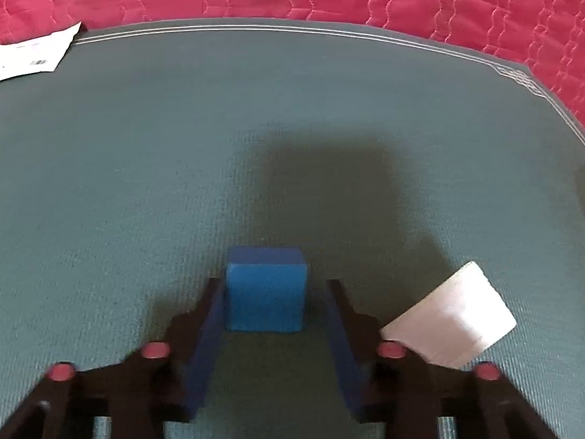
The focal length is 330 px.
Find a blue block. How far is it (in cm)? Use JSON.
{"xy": [267, 281], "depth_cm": 11.5}
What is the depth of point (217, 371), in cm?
10.9
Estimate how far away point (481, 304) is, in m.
0.092
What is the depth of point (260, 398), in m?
0.103
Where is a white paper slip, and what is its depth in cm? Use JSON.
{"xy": [39, 55], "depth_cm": 26.6}
